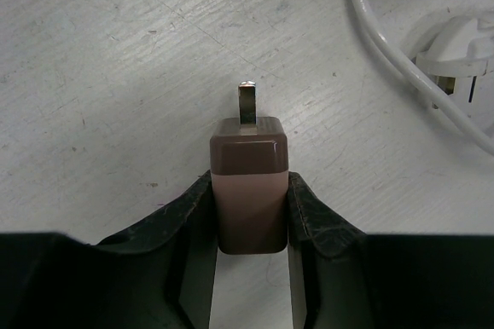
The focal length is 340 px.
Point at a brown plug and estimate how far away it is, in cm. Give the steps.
Location: (249, 145)
Edges: (211, 169), (287, 166)
Apparent size = √((287 − 211)² + (169 − 166)²) = 76 px
Real size ≈ 2.6 cm
Depth = focal length × real size ÷ apparent size = 340 × 2.6 ÷ 76 = 11.6 cm
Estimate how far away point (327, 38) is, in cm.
15.5
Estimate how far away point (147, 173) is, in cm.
14.4
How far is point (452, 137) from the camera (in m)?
0.18
